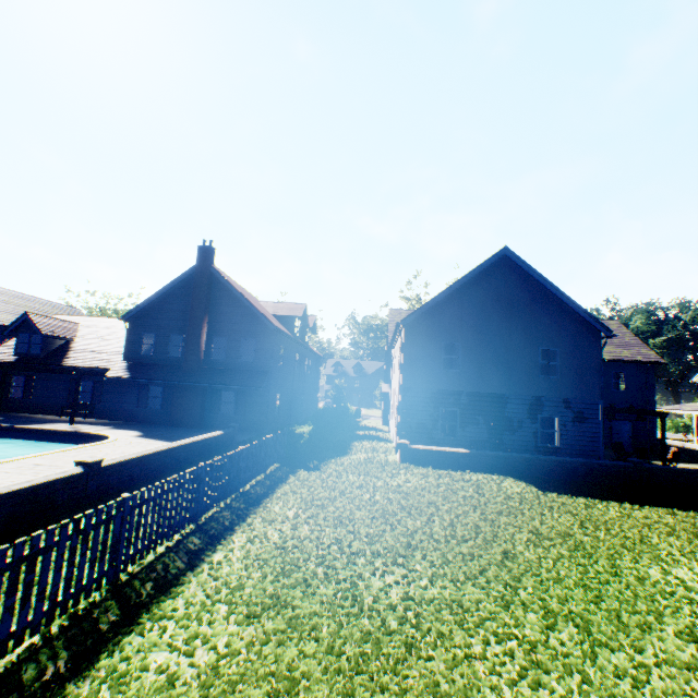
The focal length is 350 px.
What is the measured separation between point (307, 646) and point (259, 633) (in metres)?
0.66

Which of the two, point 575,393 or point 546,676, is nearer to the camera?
point 546,676

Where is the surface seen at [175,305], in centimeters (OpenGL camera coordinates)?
(-1195, 296, -2397)

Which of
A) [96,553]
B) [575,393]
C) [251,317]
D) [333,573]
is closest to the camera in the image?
[96,553]

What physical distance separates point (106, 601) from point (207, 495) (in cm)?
330

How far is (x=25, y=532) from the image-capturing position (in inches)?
267

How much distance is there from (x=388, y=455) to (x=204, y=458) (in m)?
8.60

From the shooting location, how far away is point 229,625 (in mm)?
4645

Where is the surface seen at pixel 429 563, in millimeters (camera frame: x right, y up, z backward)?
(1509, -4035, -6570)

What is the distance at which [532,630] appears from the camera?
4926 mm

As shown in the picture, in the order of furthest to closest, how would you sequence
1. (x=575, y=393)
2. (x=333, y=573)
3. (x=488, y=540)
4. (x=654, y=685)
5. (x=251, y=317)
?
(x=251, y=317), (x=575, y=393), (x=488, y=540), (x=333, y=573), (x=654, y=685)

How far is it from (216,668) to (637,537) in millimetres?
10059

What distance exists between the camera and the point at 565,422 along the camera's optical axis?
17891 mm

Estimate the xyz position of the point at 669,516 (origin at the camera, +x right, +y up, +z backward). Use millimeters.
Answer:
(9953, -5205, -10852)

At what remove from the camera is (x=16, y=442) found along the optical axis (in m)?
18.4

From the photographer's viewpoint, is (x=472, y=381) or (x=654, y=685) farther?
(x=472, y=381)

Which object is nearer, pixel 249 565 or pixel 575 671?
pixel 575 671

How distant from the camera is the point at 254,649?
4.23 meters

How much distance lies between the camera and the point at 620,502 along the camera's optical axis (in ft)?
39.5

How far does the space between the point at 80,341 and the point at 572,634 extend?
32063 millimetres

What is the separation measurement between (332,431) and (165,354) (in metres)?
12.6

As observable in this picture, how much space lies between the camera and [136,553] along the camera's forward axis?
585cm

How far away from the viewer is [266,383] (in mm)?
22844
